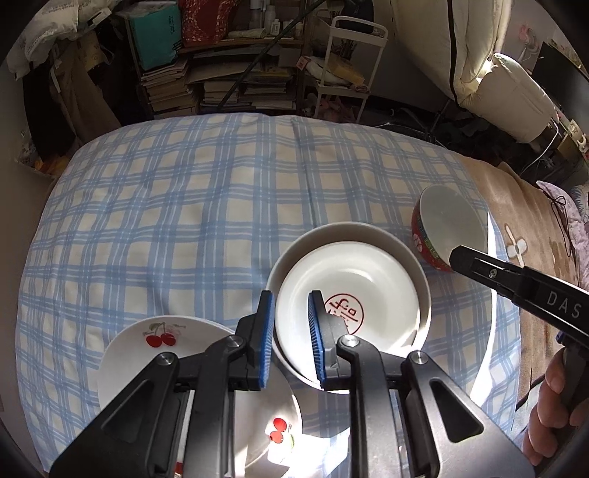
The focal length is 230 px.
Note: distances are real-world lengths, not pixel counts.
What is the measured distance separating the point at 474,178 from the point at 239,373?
0.518 m

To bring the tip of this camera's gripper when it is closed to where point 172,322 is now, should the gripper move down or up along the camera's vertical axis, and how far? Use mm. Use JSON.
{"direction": "down", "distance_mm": 33}

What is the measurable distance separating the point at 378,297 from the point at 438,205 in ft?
0.535

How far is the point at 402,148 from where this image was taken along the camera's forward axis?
0.346 meters

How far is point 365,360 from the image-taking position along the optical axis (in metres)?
0.067

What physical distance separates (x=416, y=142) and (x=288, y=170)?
11.05 inches

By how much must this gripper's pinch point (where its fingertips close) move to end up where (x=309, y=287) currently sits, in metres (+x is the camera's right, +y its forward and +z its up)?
(0.014, 0.039, -0.002)

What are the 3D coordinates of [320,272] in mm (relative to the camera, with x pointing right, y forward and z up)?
(22, 173, -25)

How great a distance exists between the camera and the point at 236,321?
0.197 m

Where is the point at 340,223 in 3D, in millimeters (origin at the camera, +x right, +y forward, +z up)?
(40, 182, 14)

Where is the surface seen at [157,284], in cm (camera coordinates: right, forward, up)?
(-13.7, 20.1, -4.6)

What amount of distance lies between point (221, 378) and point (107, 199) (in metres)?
0.323

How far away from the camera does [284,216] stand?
254 mm

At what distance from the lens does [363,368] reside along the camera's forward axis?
0.205 feet

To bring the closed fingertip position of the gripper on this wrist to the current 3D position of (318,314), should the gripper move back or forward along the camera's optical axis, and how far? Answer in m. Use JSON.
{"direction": "back", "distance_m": 0.033}

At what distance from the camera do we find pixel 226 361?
0.066m

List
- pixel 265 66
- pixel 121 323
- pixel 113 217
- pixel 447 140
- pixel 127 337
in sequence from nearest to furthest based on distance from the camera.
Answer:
1. pixel 127 337
2. pixel 121 323
3. pixel 113 217
4. pixel 265 66
5. pixel 447 140

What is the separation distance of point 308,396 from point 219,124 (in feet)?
1.265

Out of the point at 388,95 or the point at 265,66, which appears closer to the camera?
the point at 265,66

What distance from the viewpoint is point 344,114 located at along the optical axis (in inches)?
37.28

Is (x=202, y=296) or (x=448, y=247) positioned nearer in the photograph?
(x=202, y=296)

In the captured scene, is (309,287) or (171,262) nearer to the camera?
(309,287)

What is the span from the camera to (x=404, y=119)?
1040mm

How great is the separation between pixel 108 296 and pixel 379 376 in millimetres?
262

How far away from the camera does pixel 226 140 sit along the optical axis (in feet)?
0.980

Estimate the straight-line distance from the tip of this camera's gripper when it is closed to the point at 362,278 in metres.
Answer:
0.069

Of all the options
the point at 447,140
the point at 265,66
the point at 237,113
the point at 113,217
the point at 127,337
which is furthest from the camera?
the point at 447,140
